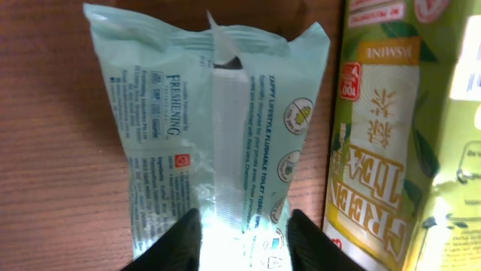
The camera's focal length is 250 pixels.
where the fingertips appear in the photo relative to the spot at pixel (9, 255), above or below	above
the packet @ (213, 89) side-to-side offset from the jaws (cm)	0.8 left
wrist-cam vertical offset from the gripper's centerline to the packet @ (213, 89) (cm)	5.2 up
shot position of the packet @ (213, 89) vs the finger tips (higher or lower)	higher
